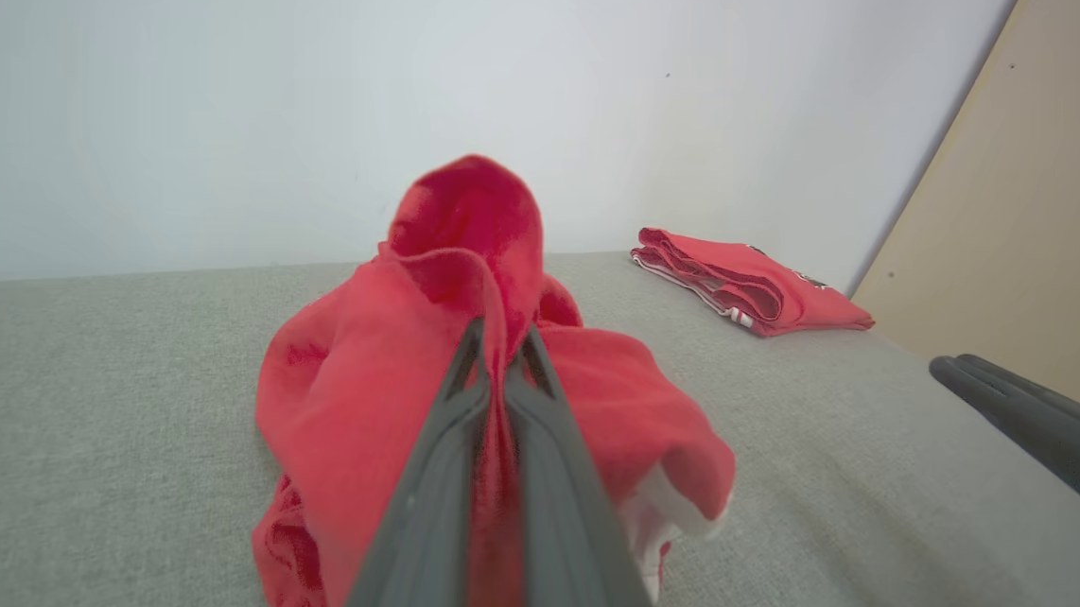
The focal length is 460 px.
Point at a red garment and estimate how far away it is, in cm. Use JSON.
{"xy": [775, 301], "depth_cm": 37.7}
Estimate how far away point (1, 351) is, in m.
0.224
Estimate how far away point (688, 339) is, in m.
0.359
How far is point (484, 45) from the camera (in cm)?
50.2
